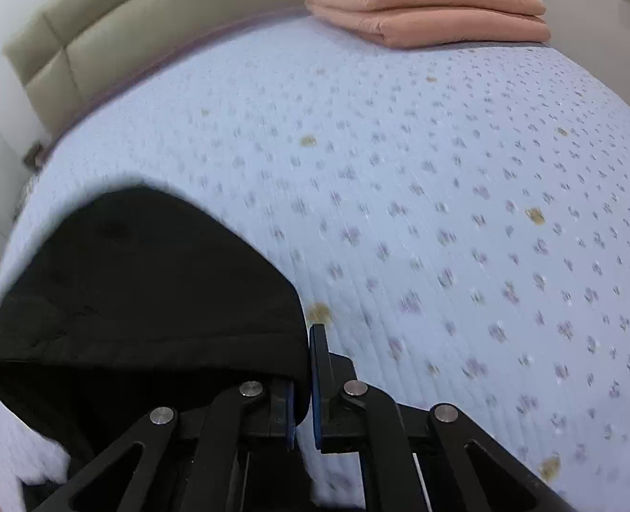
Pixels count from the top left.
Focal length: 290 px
Input: How far is it from the spot at pixel (x=273, y=418) over to the spot at pixel (x=474, y=363)? (in mm) Format: JSON
Output: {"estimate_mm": 178}
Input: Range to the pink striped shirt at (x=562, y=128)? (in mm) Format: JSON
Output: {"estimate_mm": null}
Input: Tell me the distance between the camera and the spot at pixel (x=545, y=193). (in mm) Format: JSON
Output: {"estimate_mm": 244}
